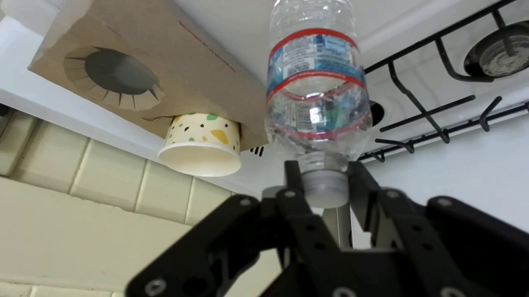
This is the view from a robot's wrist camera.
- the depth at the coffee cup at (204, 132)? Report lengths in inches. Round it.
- 12 inches
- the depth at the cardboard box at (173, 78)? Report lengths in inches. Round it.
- 11 inches
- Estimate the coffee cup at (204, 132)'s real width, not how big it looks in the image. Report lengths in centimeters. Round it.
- 8 centimeters
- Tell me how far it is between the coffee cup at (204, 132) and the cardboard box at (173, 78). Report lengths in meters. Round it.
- 0.06 meters
